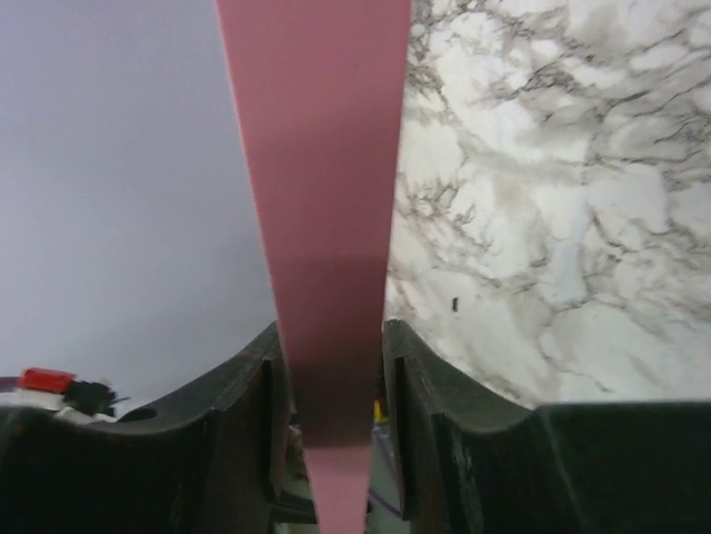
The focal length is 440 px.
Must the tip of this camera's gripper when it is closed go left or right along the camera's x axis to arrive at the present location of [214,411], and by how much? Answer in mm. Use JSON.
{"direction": "left", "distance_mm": 18}

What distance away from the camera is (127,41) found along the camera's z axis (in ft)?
1.95

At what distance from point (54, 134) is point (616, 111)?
697 mm

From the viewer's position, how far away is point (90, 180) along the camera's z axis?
0.65m

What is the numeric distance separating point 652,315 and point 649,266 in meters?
0.02

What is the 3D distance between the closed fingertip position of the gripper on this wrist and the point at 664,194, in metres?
0.15

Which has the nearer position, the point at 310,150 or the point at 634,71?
the point at 310,150

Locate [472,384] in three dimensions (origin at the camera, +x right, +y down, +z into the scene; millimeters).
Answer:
(23, 23, 87)

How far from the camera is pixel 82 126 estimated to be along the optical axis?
2.027 feet

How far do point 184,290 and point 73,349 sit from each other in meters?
0.21

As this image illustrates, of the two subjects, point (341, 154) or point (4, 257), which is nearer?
point (341, 154)

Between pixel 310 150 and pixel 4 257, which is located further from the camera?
pixel 4 257

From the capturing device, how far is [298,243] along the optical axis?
0.08m

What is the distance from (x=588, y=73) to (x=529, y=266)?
0.11m

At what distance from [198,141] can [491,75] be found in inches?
20.69

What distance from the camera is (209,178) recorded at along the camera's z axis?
70.4cm

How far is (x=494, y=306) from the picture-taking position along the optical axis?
316mm

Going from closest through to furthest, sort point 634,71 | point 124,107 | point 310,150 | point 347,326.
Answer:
point 310,150 → point 347,326 → point 634,71 → point 124,107

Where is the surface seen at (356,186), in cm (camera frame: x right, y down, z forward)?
(0.0, -1.4, 7.2)

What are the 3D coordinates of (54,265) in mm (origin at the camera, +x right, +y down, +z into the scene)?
(-479, -6, 681)

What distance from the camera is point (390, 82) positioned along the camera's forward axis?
61 mm

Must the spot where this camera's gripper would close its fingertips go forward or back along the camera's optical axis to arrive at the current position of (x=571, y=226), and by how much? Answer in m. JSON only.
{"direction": "forward", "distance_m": 0.087}

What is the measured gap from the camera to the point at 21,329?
70.4 centimetres

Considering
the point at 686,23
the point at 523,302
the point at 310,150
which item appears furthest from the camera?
the point at 523,302

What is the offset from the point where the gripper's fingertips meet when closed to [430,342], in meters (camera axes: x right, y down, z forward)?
(0.077, 0.052, 0.281)

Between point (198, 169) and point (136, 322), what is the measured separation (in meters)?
0.29

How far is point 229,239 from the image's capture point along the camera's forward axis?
0.76 m
